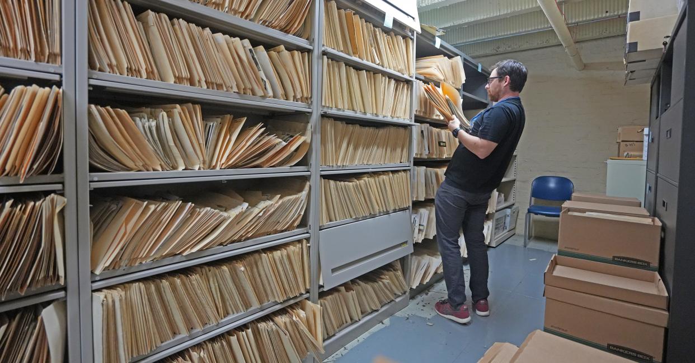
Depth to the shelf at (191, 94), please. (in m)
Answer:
1.43 m
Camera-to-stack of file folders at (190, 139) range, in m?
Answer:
1.45 m
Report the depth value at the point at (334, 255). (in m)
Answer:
1.95 m
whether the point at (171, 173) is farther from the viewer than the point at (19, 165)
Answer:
Yes
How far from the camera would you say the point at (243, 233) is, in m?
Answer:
1.61 m
